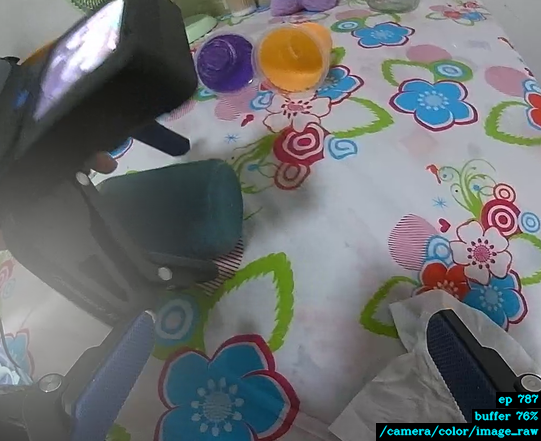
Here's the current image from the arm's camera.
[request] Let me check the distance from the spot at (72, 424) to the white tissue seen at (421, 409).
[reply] approximately 15 centimetres
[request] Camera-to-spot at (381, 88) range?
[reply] approximately 29 centimetres
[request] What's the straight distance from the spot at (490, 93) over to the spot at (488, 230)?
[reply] approximately 16 centimetres
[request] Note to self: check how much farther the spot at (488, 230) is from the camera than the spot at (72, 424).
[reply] approximately 12 centimetres
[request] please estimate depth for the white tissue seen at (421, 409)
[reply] approximately 13 centimetres
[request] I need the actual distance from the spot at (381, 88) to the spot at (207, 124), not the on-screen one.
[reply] approximately 18 centimetres
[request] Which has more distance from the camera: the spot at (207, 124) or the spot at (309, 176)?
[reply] the spot at (207, 124)
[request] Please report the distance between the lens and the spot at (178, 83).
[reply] approximately 9 centimetres
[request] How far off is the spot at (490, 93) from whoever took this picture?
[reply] approximately 25 centimetres
